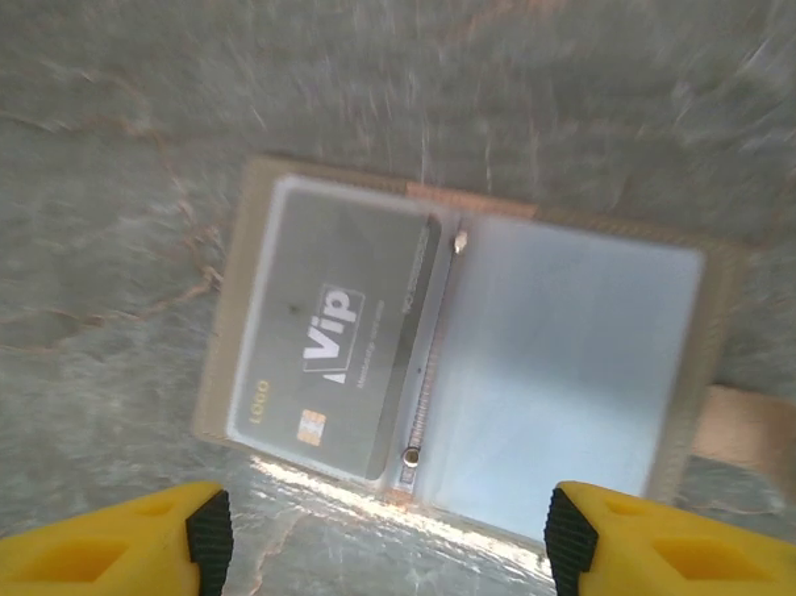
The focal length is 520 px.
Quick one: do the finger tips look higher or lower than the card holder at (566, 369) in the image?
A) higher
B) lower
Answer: B
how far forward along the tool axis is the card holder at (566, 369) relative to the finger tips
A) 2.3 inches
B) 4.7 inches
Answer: A
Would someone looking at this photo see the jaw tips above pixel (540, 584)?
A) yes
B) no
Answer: A
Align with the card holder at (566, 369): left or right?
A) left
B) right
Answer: B
